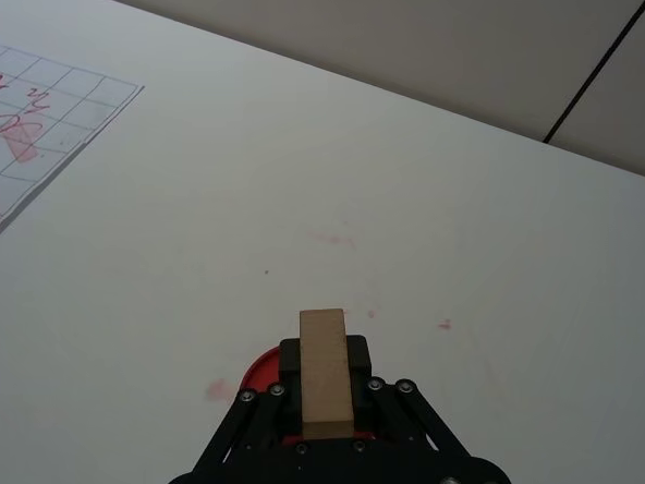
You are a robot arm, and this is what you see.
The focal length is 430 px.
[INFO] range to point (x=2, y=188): 23.7 centimeters.
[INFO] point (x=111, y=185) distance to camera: 25.0 centimeters.
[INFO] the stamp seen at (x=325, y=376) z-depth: 14.8 centimeters.
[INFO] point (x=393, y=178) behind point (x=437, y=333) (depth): 5.5 centimeters.
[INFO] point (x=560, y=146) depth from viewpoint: 41.3 centimeters.
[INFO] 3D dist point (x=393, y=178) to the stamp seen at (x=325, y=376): 18.0 centimeters.
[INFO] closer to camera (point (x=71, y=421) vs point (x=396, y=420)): Point (x=396, y=420).
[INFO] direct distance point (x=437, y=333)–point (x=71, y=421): 18.6 centimeters.
